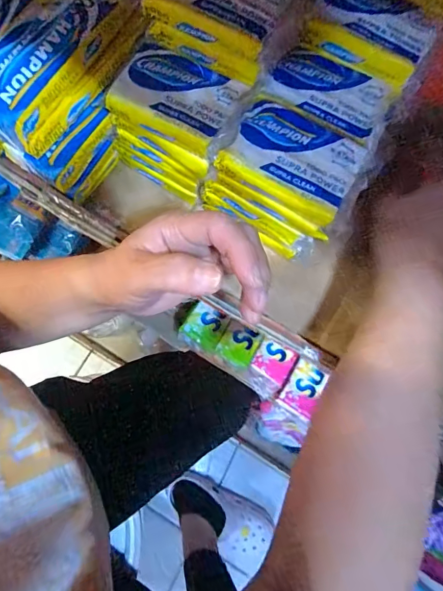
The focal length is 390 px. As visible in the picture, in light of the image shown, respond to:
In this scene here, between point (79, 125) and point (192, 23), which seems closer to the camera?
point (192, 23)

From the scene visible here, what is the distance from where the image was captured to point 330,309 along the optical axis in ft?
1.134

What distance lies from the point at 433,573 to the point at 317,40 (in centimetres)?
87.6

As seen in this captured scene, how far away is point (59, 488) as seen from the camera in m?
0.282

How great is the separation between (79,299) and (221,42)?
0.684ft

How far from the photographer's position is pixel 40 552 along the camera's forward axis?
0.775ft

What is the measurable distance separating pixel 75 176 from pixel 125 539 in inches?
21.66

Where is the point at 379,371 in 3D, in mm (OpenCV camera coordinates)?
(98, 42, 286)

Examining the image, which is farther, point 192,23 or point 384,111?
point 384,111

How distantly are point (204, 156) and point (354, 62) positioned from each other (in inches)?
5.10

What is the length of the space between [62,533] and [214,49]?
0.323m

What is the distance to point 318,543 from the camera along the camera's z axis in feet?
0.838

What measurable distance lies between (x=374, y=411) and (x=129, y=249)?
188 millimetres

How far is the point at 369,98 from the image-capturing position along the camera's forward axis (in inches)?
10.73

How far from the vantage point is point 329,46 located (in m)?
0.269

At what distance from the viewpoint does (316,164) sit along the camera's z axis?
257 mm

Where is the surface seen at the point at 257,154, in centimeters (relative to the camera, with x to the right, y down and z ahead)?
(2.1, -10.0, 25.4)

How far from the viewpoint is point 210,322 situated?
0.550m

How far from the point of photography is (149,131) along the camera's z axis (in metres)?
0.263

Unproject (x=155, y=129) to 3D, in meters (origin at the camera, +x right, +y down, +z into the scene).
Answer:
(-0.050, -0.123, 0.256)
